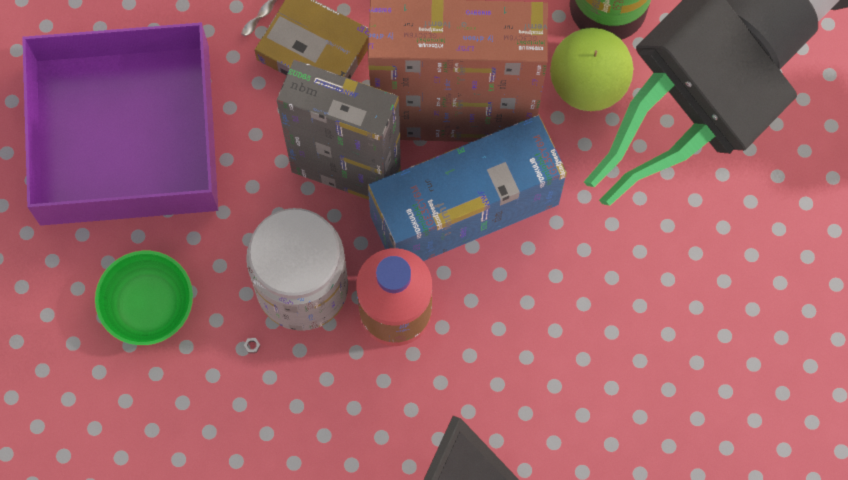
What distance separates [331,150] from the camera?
1647mm

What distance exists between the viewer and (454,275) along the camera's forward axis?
173.2 centimetres

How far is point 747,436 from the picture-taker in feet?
5.548

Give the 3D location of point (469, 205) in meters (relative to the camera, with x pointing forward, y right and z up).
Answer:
(1.647, 0.040, 0.031)

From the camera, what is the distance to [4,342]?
1713mm

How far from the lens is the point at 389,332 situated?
65.44 inches

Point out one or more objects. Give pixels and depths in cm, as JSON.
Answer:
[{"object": "bottle", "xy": [394, 296], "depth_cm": 160.5}]

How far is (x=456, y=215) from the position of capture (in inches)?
64.73

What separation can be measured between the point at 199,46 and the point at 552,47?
13.39 inches

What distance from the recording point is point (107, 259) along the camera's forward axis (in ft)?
5.694

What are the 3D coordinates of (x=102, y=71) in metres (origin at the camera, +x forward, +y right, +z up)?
(1.784, -0.309, 0.162)

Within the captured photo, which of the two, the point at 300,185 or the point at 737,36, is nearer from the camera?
the point at 737,36

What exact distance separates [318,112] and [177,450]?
34.9 cm

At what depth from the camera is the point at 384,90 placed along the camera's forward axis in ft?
5.383

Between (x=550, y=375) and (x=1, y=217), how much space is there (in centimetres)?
53.5

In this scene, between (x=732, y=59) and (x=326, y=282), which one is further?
(x=326, y=282)

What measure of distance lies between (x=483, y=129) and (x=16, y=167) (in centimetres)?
44.4

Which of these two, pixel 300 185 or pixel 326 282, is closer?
pixel 326 282
